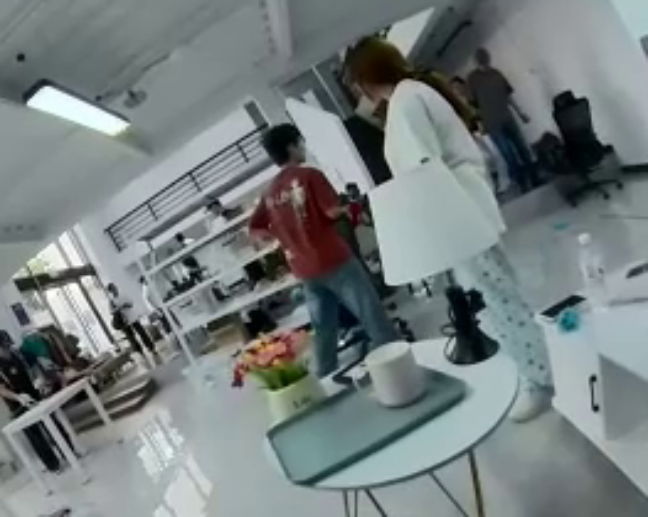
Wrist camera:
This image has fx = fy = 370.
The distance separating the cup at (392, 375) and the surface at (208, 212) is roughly three hundred sixty-eight centimetres.
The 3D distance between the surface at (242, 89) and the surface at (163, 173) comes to one hundred thirty-two centimetres.
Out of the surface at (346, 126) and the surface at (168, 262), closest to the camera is the surface at (168, 262).
